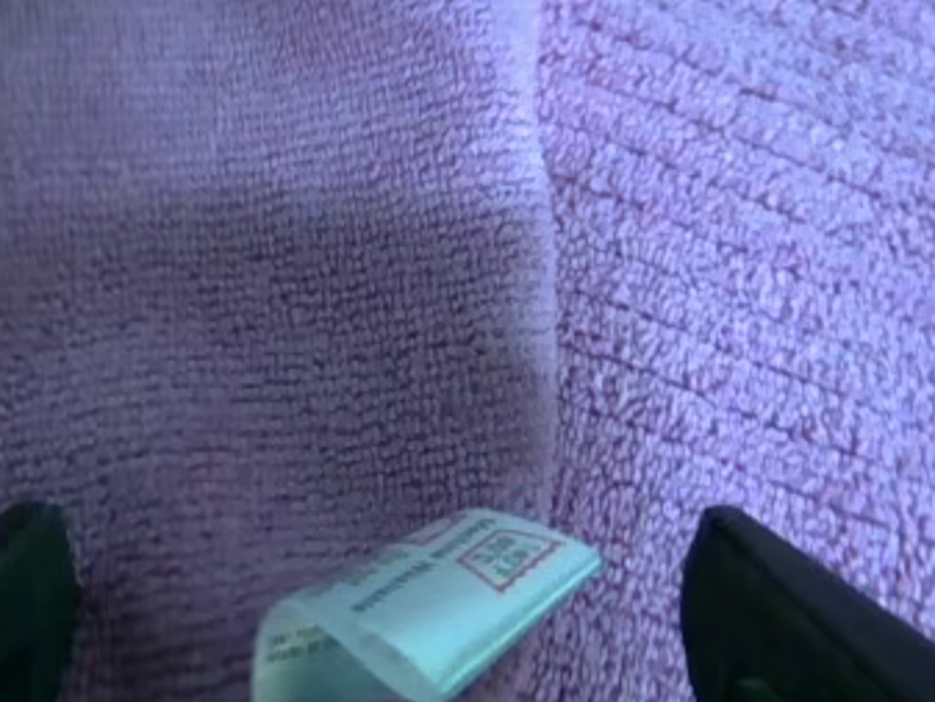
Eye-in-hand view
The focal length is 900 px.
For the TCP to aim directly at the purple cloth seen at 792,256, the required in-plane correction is 6.2 centimeters right and 1.2 centimeters up.
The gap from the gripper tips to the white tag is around 2.2 centimeters.
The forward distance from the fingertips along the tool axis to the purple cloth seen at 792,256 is 4.5 centimeters.
